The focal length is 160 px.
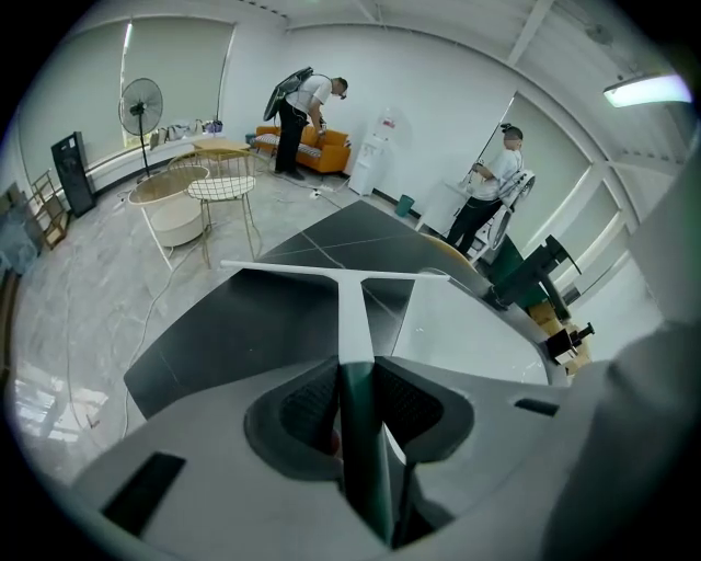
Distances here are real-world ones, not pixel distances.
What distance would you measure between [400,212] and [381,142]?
991mm

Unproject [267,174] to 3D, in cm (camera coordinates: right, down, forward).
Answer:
(-118.7, -142.5, 190.5)

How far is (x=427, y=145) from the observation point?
1828 mm

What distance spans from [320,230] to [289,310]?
0.476 ft

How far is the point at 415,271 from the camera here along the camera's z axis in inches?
10.79

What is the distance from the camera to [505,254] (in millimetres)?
1785

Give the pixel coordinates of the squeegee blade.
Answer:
[338,271]

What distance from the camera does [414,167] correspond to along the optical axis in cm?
208.6

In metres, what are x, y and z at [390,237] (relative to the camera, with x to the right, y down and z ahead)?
(0.071, -0.080, 0.314)

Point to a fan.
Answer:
(144, 111)

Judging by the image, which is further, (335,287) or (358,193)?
(358,193)

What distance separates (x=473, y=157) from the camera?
1655 millimetres

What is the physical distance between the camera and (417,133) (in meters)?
1.781

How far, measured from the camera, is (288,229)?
1.355 metres

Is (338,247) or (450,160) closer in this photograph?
(338,247)

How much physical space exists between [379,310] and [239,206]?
1.771 meters

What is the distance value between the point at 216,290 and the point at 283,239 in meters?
1.245

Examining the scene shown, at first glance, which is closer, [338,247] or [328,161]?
[338,247]

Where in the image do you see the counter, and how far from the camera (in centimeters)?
(251, 329), 13.5 centimeters

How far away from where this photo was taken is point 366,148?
6.387 feet
